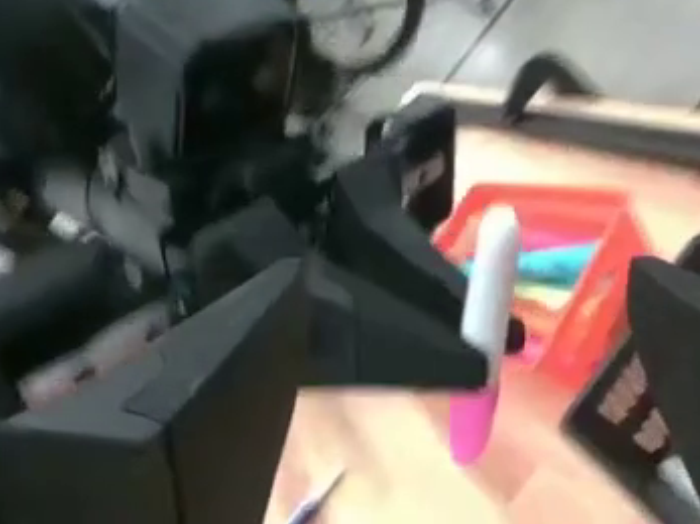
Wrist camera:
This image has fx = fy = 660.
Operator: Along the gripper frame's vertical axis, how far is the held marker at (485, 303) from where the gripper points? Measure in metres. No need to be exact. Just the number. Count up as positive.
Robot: -0.03
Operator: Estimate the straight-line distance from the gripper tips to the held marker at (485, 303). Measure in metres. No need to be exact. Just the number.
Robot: 0.05
